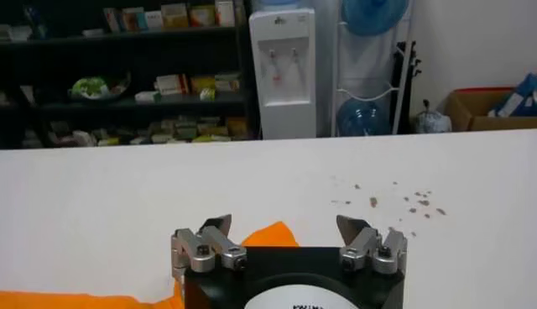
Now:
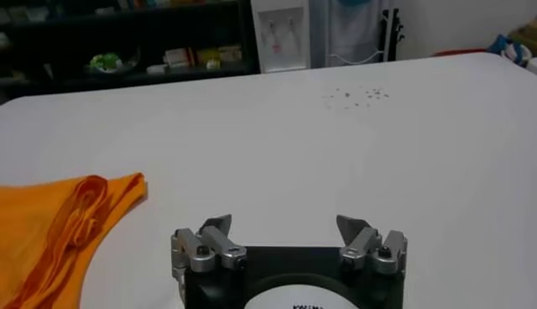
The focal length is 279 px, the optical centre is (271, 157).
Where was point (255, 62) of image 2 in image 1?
[253, 95]
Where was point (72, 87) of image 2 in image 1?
[53, 112]
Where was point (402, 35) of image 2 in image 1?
[418, 70]
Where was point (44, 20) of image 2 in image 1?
[26, 40]
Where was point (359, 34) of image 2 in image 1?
[370, 67]
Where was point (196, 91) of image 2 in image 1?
[148, 166]
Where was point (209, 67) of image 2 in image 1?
[202, 97]
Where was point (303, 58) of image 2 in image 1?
[307, 92]
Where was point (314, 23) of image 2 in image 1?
[320, 52]
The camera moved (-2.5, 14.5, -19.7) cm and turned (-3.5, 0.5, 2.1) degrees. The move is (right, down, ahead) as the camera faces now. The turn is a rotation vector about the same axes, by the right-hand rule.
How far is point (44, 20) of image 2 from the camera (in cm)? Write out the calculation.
Same point in image 1: (26, 40)
Lens distortion: small
Without the rotation = (26, 40) rotated by (3.5, -0.5, -2.1) degrees = (10, 28)
Shift in x = 10 − 44 = -34 px
Pixels from centre = 10 − 271 = -261 px
Depth = (focal length × move right − pixels from centre × move ahead) / shift = (279 × (-2.5) − (-261) × (-19.7)) / (-34) = (-697.5 − 5141.7) / (-34) = -5839.2 / (-34) = 171.7 cm
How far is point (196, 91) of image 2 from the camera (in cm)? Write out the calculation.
Same point in image 1: (148, 166)
Lens distortion: small
Without the rotation = (148, 166) rotated by (3.5, -0.5, -2.1) degrees = (145, 154)
Shift in y = 154 − 91 = 63 px
Pixels from centre = 154 − 157 = -3 px
Depth = (focal length × move down − pixels from centre × move ahead) / shift = (279 × 14.5 − (-3) × (-19.7)) / 63 = (4045.5 − 59.1) / 63 = 3986.4 / 63 = 63.3 cm
